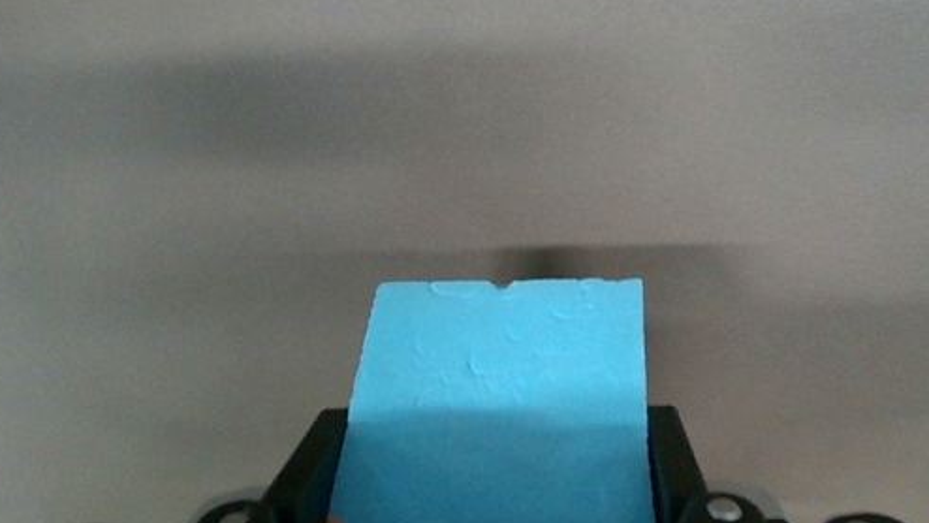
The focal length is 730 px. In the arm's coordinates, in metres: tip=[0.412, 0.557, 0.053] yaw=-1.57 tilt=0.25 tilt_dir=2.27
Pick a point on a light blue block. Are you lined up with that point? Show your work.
Light blue block: pixel (501, 429)
Going straight down, the gripper lands at: (500, 433)
Gap right in the picture: about 0.006 m
Gap up in the picture: about 0.016 m
Picture right, in the arm's axes = (cos(yaw), sin(yaw)) = (cos(-1.57), sin(-1.57)) = (0.001, -1.000)
Picture up, in the arm's axes = (-sin(yaw), cos(yaw)) = (1.000, 0.001)
Move = gap right * picture right + gap up * picture up = 0.006 * (0.001, -1.000) + 0.016 * (1.000, 0.001) = (0.016, -0.006) m
New position = tip + move = (0.412, 0.557) + (0.016, -0.006) = (0.428, 0.551) m
Length of the move = sqrt(0.016^2 + (-0.006)^2) = 0.017 m
Lined up (within 0.02 m)? 0.017 < 0.02, so yes
